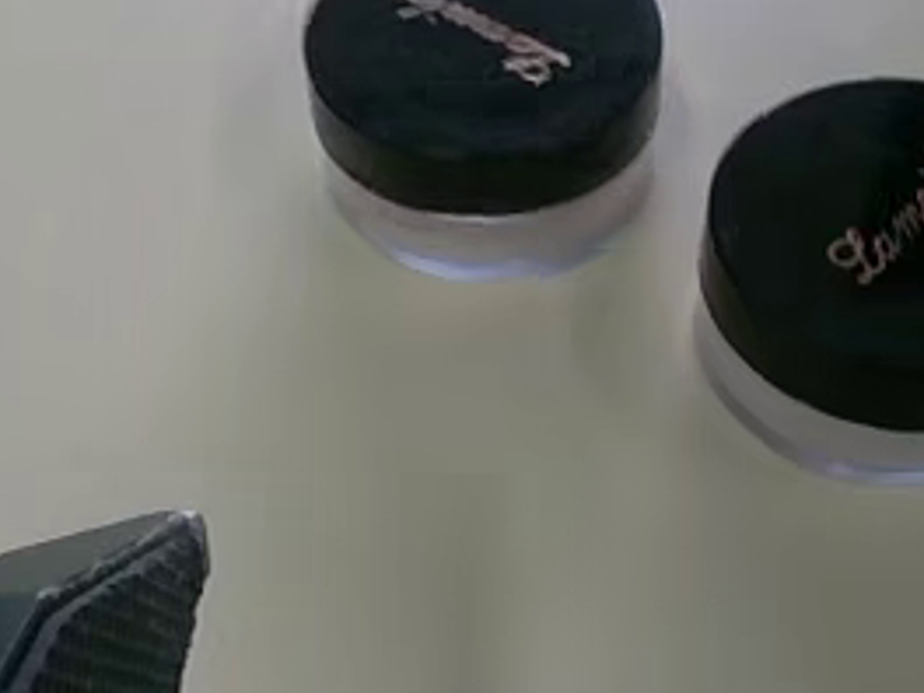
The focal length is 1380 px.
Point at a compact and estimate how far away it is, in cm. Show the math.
Location: (488, 50)
Edges: (313, 98), (656, 98)
Apparent size = 656 − 313 = 343 px
Real size ≈ 4.9 cm
Depth = focal length × real size / apparent size = 1380 × 4.9 / 343 = 19.7 cm
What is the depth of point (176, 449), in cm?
18.8
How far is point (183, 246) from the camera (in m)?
0.209
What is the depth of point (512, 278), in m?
0.204
